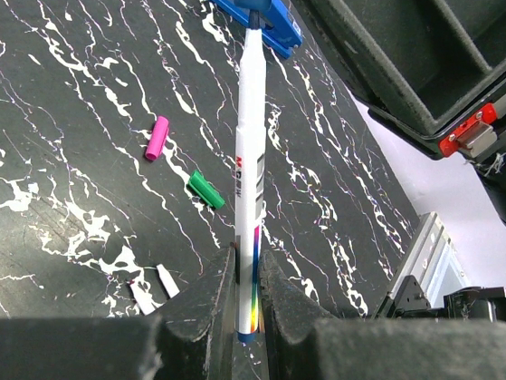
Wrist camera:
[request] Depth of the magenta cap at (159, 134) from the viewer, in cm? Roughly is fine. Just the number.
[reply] 32
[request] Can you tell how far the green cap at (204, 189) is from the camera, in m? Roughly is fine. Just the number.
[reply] 0.33
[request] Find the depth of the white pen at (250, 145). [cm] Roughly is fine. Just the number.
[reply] 12
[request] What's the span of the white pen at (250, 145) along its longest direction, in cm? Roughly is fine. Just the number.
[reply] 12
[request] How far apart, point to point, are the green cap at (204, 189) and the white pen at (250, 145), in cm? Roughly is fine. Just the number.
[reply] 22
